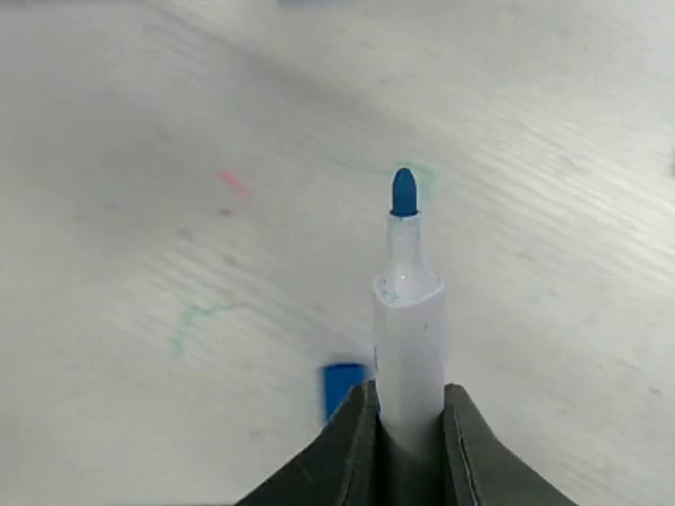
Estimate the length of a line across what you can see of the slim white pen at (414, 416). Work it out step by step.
Physical size: about 1.2 cm
Opposite edges: (380, 416), (441, 416)
Apparent size = 441 - 380 = 61 px
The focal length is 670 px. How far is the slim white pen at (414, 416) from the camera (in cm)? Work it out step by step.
Depth = focal length * physical size / apparent size = 670 * 1.2 / 61 = 13.2 cm
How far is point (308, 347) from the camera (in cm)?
22.8
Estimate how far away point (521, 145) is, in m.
0.22
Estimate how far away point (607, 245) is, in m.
0.22
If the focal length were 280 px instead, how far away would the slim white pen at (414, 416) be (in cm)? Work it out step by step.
Depth = focal length * physical size / apparent size = 280 * 1.2 / 61 = 5.5 cm
